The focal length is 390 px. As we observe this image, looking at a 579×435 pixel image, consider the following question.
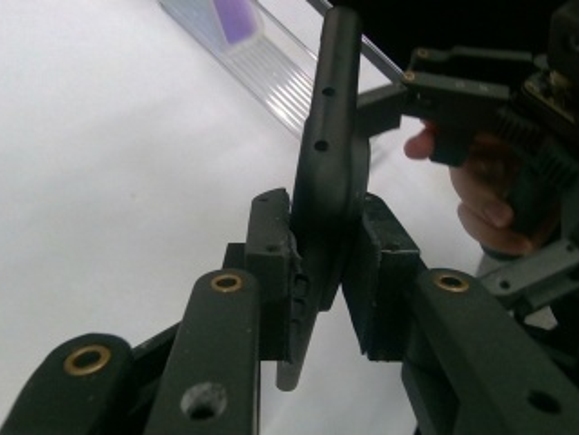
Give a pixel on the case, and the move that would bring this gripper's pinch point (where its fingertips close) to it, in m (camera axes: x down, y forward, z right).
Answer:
(328, 153), offset (-0.017, -0.021, 0.004)

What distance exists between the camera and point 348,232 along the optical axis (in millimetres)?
92

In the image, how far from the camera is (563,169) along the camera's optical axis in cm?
16.5

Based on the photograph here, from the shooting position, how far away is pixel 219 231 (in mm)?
281

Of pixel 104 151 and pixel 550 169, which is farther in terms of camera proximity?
pixel 104 151

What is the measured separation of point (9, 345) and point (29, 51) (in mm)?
215

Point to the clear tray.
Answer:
(270, 55)

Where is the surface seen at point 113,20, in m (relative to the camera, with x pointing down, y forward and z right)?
(-0.173, 0.338, -0.156)

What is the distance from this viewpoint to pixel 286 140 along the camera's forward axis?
367 mm

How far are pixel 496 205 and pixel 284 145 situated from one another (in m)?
0.20

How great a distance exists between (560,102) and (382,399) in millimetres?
211

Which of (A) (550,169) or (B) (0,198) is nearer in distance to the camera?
(A) (550,169)

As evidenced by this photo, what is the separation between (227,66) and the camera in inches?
14.96

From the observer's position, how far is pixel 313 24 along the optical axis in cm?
50.5

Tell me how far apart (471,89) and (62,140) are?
24.8 centimetres

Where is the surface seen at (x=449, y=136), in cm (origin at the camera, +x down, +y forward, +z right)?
(-4.1, 20.4, 8.2)

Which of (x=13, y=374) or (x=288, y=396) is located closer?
(x=13, y=374)

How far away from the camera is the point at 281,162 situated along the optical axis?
34.9 centimetres

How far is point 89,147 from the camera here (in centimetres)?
26.4
